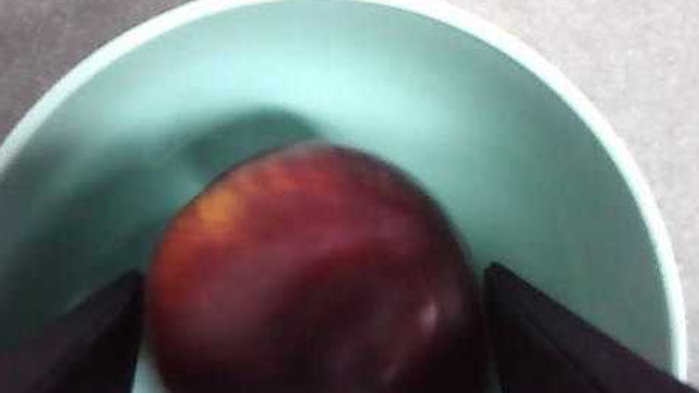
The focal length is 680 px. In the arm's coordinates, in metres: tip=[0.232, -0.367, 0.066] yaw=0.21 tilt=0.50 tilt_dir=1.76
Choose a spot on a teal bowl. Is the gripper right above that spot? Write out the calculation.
Teal bowl: at (306, 63)
Where the gripper would land: (323, 286)
Offset right in the picture ≈ -0.002 m
Offset up in the picture ≈ 0.043 m
Picture right, in the arm's axes = (cos(yaw), sin(yaw)) = (cos(0.21), sin(0.21)) = (0.978, 0.208)
Picture up, in the arm's axes = (-sin(yaw), cos(yaw)) = (-0.208, 0.978)
Move = offset right × picture right + offset up × picture up = -0.002 × (0.978, 0.208) + 0.043 × (-0.208, 0.978) = (-0.011, 0.042) m
Goal = tip + move = (0.232, -0.367) + (-0.011, 0.042) = (0.221, -0.325) m
Distance to move = √((-0.011)² + 0.042²) = 0.043 m
Lined up (within 0.02 m)? 0.043 ≥ 0.02, so no
